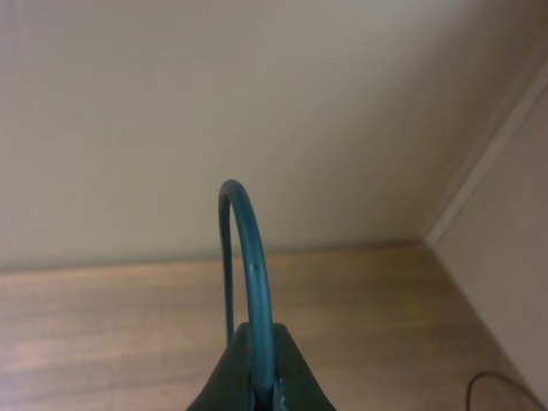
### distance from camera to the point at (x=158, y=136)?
54.0 centimetres

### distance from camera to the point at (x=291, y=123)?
58.5 centimetres

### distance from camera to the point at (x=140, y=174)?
57.8 centimetres

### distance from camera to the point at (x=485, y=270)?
74.9 centimetres

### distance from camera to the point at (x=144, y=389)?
53.9 centimetres

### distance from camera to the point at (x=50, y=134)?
49.5 centimetres

